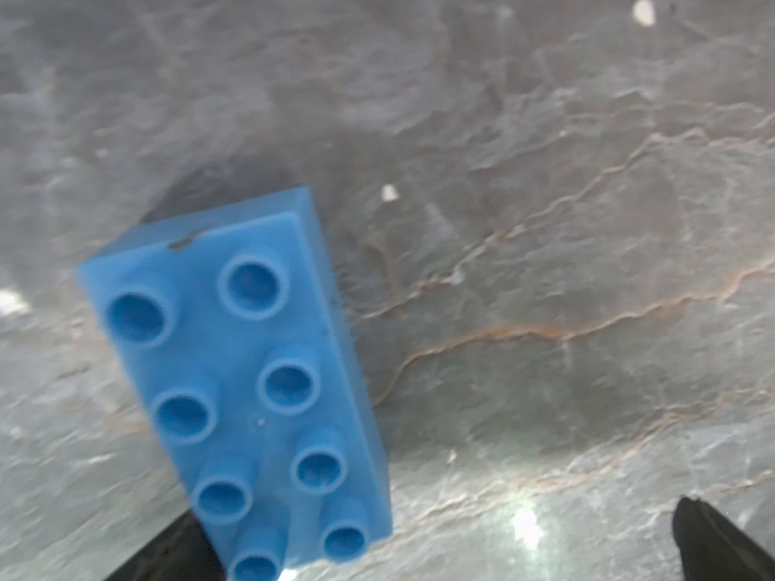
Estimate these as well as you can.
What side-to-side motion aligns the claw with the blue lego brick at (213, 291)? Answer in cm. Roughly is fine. 4 cm to the left.
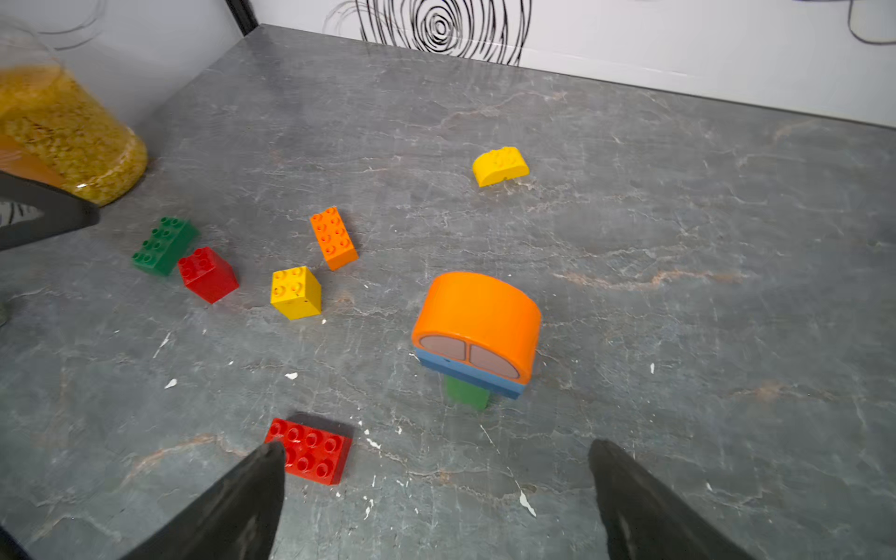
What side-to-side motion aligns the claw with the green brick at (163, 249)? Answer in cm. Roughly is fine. 31 cm to the left.
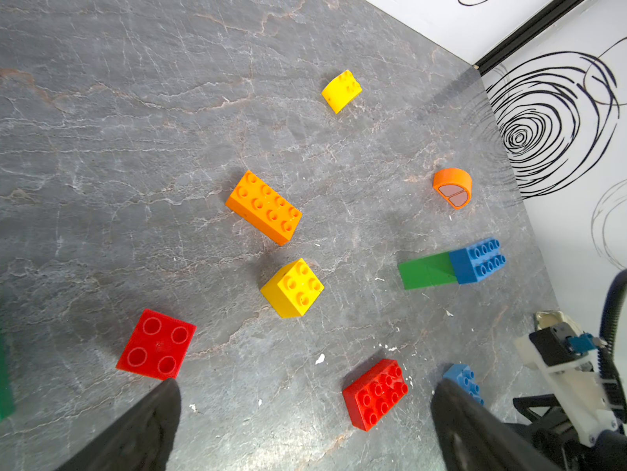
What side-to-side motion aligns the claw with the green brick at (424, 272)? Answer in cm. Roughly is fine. 14 cm to the right.
